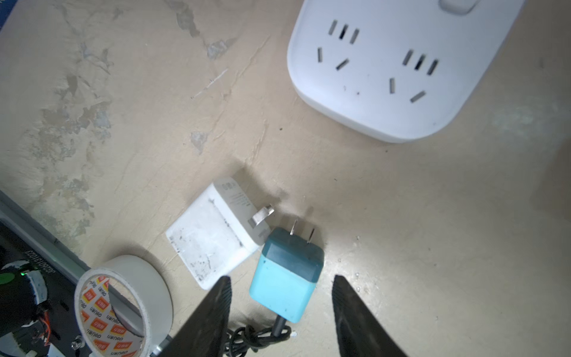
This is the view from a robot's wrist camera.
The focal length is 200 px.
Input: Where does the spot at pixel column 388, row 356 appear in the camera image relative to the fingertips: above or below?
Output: Below.
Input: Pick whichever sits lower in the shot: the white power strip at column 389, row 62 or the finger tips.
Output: The finger tips.
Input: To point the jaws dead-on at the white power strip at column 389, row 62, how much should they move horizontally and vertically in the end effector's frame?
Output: 57mm right and 90mm up.
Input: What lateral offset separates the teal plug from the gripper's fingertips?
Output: 7mm right.
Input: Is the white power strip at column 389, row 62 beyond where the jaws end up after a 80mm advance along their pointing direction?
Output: No.
